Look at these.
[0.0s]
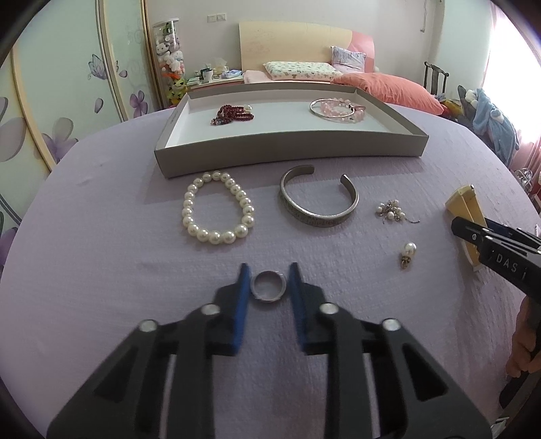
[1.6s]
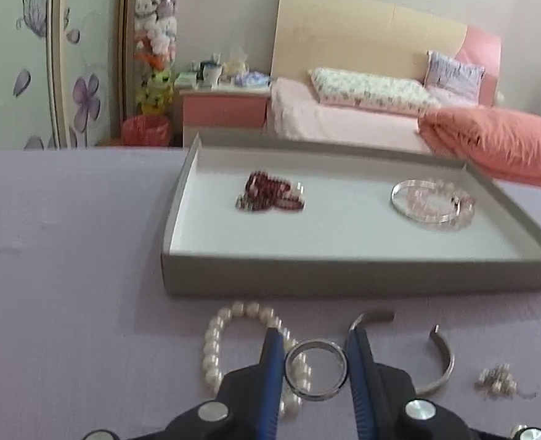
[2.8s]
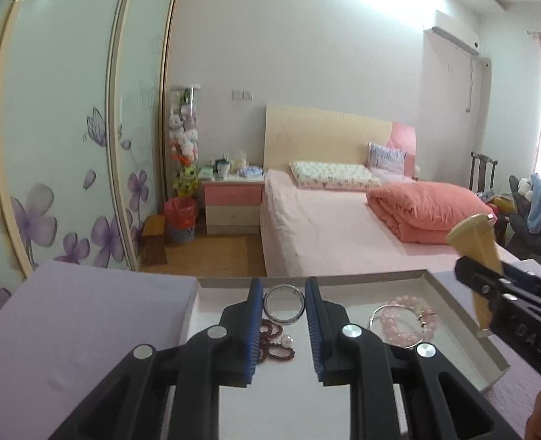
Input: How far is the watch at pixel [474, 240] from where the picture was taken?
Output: 0.123 m.
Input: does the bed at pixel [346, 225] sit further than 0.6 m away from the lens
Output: Yes.
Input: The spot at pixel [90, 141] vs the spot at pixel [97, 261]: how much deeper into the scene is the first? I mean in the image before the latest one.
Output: 1.424 m.
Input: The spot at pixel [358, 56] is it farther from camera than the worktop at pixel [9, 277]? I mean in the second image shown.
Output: Yes.
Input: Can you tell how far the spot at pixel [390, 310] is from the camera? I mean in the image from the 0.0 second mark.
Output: 0.109 m.
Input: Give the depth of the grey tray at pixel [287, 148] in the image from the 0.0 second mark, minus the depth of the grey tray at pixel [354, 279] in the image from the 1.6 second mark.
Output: -0.049 m.
